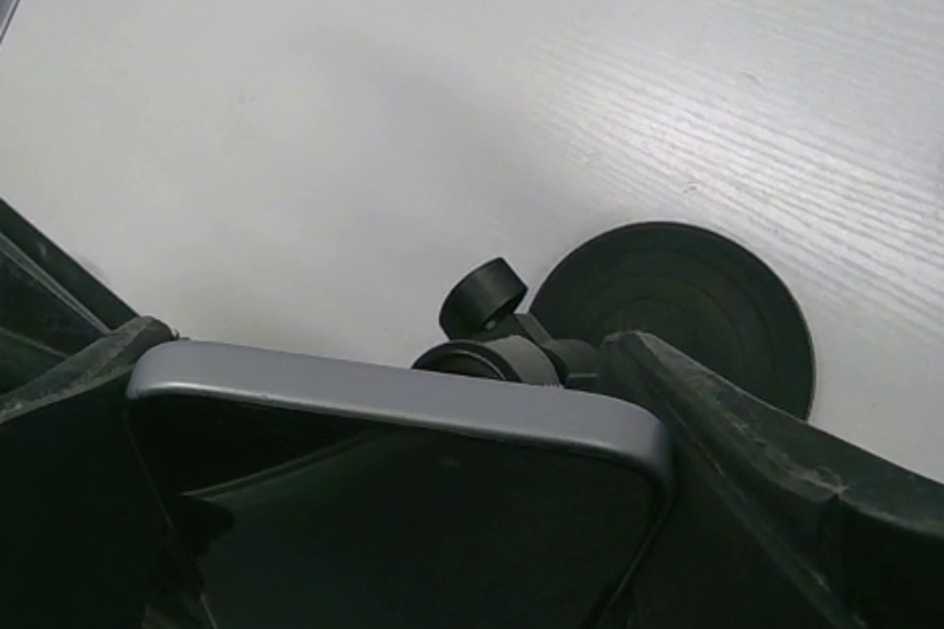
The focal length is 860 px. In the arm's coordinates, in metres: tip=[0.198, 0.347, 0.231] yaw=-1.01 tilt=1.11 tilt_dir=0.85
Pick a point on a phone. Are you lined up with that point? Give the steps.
Phone: pixel (420, 512)
Going straight down, the gripper lands at: (396, 345)
Offset right in the image ≈ 0.021 m
Offset up in the image ≈ -0.024 m
Image right, in the arm's axes = (cos(yaw), sin(yaw)) = (cos(-1.01), sin(-1.01)) = (0.532, -0.847)
Image up, in the arm's axes = (-sin(yaw), cos(yaw)) = (0.847, 0.532)
Move = offset right × image right + offset up × image up = 0.021 × (0.532, -0.847) + (-0.024) × (0.847, 0.532) = (-0.009, -0.031) m
New position = tip + move = (0.198, 0.347) + (-0.009, -0.031) = (0.189, 0.316) m
Length of the move = √((-0.009)² + (-0.031)²) = 0.032 m
Lined up (within 0.02 m)? 0.032 ≥ 0.02, so no
